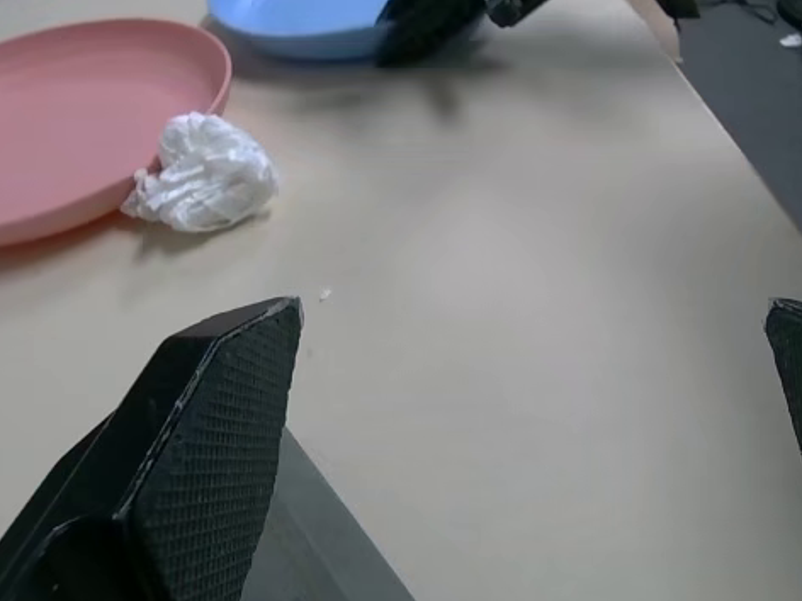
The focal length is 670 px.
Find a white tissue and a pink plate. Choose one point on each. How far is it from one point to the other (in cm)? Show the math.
White tissue: pixel (214, 180), depth ~ 29.2 cm
Pink plate: pixel (45, 121), depth ~ 37.3 cm
Gap across the image ~ 13.6 cm
Depth gap = 37.3 - 29.2 = 8.1 cm
Distance = sqrt(gap across the image**2 + depth gap**2) = sqrt(13.6**2 + 8.1**2) = 15.8 cm
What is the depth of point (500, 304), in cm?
25.3
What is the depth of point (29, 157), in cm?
34.6
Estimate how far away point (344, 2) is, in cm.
45.1
